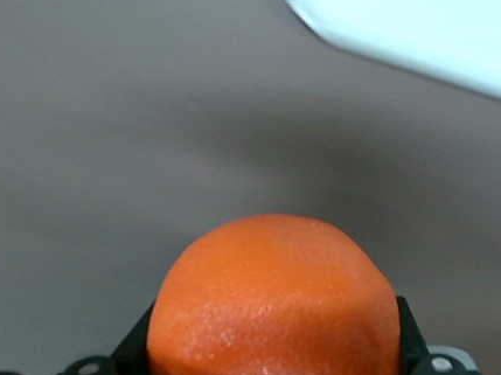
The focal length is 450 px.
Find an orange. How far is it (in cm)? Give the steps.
Position in the image: (275, 323)
Edge pixels: (151, 317), (397, 317)
Size in pixels = 397 − 151 = 246 px
True size ≈ 7.1 cm
Distance = focal length × true size / size in pixels = 450 × 7.1 / 246 = 13.0 cm
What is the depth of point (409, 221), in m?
0.27
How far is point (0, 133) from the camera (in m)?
0.25
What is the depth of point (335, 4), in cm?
23.3
